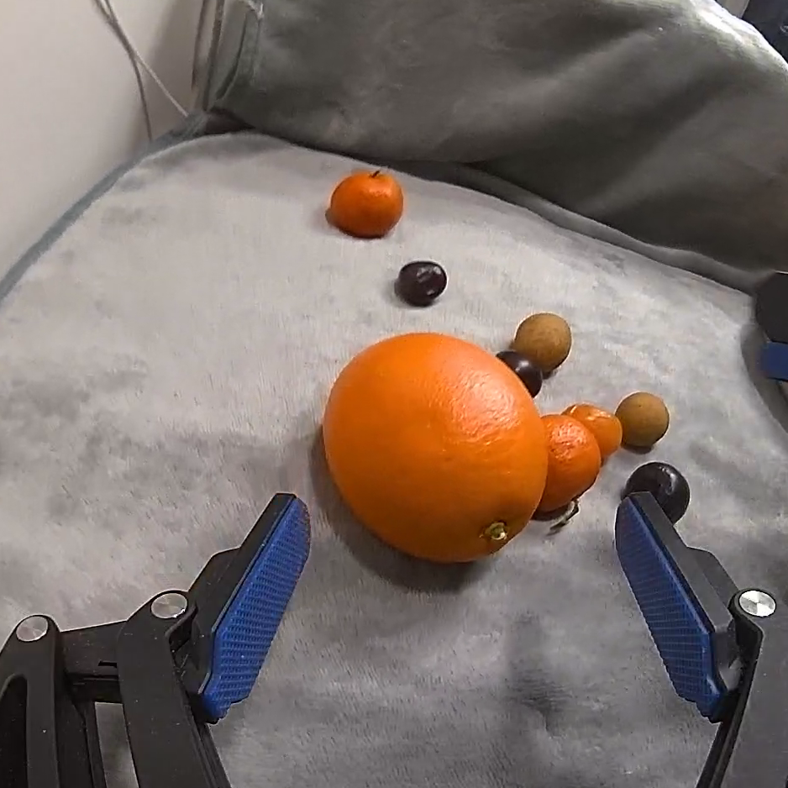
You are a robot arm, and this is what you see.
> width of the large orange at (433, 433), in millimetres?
Around 60 mm.
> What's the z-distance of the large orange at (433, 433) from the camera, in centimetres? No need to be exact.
Around 13 cm.
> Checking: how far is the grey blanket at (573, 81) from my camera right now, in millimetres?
Around 304 mm.
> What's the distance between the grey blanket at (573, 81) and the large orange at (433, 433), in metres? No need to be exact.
Around 0.28 m.
